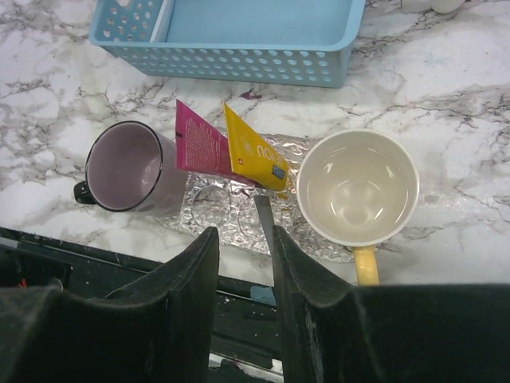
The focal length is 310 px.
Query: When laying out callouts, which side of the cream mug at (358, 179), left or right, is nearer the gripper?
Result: Left
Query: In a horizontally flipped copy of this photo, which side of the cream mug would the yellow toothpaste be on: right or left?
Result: Right
